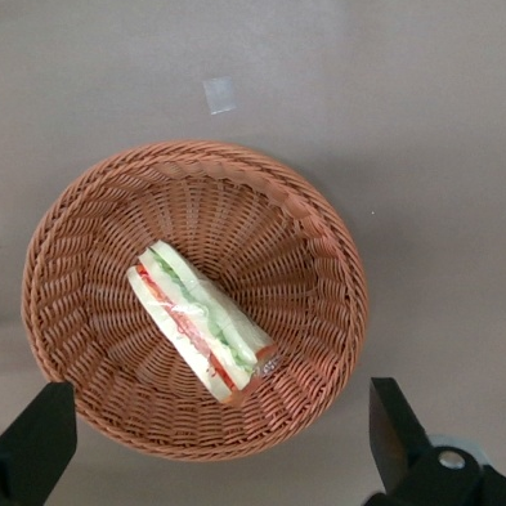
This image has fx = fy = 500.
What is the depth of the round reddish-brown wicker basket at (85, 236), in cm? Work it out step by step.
Actual span ≈ 29.5 cm
Edges: (23, 301), (367, 301)
Apparent span = 367 − 23 = 344 px
Depth = focal length × actual span / apparent span = 500 × 29.5 / 344 = 42.9 cm
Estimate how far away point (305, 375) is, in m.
0.459
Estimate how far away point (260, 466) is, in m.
0.522
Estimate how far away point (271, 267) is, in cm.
46.2
